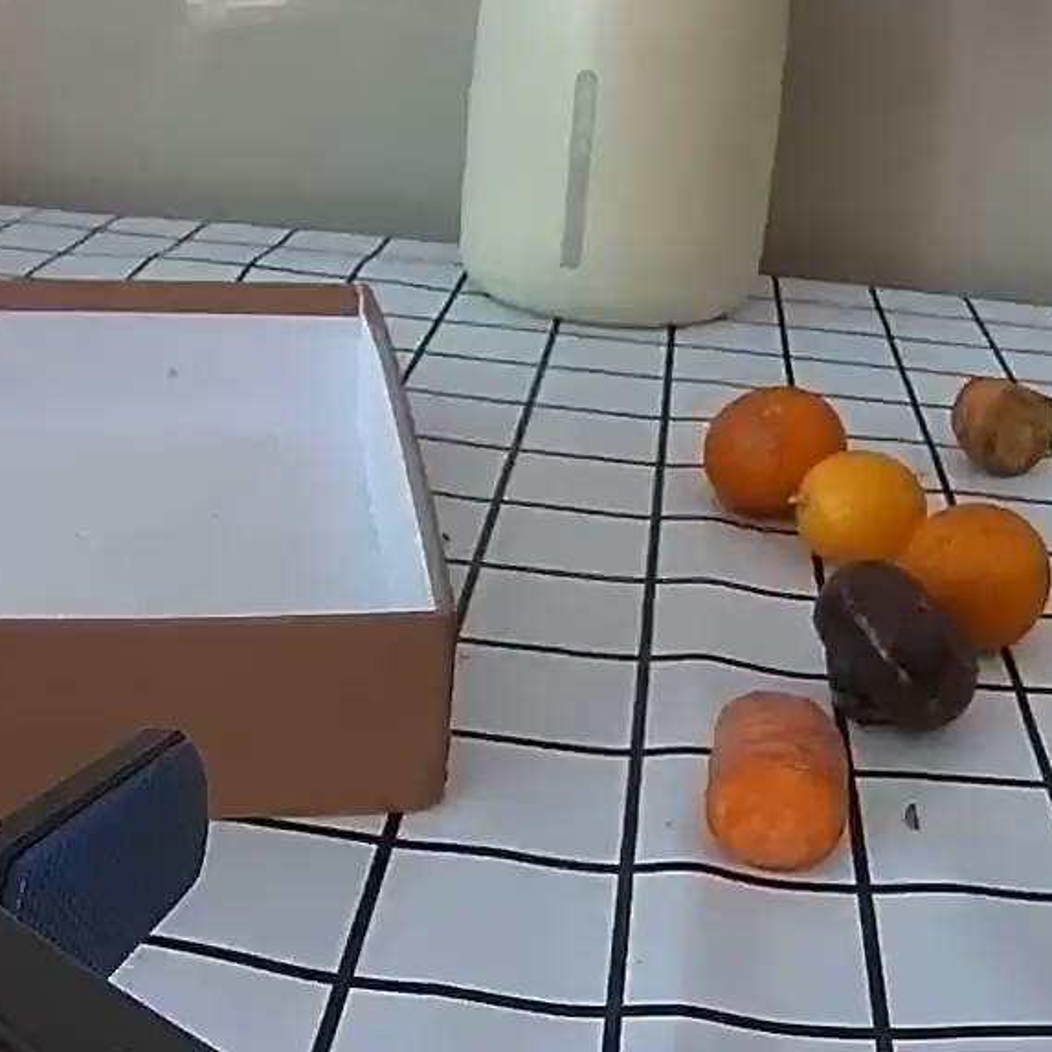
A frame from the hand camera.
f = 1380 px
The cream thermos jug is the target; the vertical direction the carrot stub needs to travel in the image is up.
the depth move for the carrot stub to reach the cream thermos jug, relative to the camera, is farther
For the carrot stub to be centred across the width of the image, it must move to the left.
